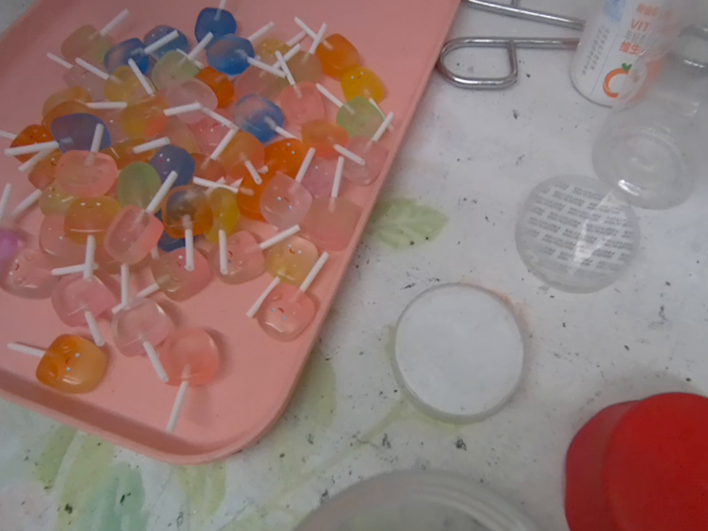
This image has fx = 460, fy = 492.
So how far away from us is point column 313, row 170 in this picture in centimeters? -> 23.4cm or so.
I'd like to know which is nearer the camera: point column 527, row 131 or point column 501, row 20. -> Point column 527, row 131 is nearer the lens.
What's the length of the vector from point column 486, row 24 to point column 208, row 317 in centimeters? -> Approximately 23.2cm.
In terms of distance from the camera, does point column 333, row 241 exceed point column 486, row 24? Return a boolean. -> false
What's the range from the camera to point column 208, row 317 in centimeters? -> Maybe 20.4cm.
If I'm looking through this camera, how far away is point column 652, row 193 in centimeters? -> 21.6cm, roughly.
